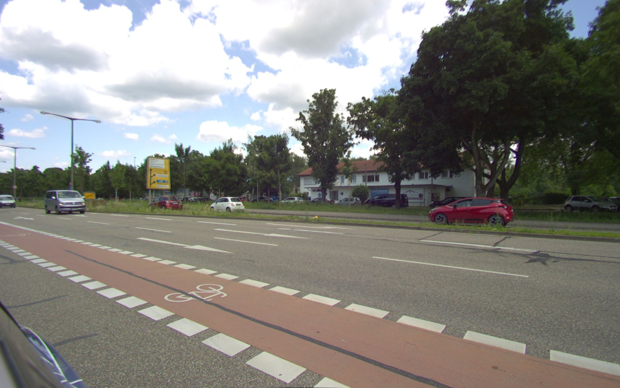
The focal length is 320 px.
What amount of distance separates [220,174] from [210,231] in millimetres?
28368

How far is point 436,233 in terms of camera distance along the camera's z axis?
11598 mm

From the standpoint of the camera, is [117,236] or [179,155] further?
[179,155]

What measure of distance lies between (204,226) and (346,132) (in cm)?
2662

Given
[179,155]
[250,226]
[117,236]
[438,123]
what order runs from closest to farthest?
[117,236], [250,226], [438,123], [179,155]

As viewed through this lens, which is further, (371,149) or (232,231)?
(371,149)

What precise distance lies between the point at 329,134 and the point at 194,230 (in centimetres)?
3156

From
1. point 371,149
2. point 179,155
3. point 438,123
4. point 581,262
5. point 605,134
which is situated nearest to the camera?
point 581,262

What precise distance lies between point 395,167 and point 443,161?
745 cm

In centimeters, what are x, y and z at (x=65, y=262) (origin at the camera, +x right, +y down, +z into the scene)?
(-539, 152, 725)

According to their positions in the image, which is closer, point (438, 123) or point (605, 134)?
point (438, 123)

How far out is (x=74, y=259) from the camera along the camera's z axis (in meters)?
7.67

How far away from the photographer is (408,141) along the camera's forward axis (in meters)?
35.1

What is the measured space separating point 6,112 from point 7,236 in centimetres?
2706

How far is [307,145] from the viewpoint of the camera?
131ft

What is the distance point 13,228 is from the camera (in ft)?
51.3

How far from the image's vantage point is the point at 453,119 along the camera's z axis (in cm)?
1974

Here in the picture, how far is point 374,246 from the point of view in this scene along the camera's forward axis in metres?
8.87

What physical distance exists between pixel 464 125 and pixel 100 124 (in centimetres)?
3917

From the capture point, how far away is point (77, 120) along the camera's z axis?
36.5m

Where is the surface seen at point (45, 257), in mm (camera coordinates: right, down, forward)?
(-6387, 1546, 7926)

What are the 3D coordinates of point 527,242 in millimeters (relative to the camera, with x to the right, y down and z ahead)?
(6417, 1379, 9302)

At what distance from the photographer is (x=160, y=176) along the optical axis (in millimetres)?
44639
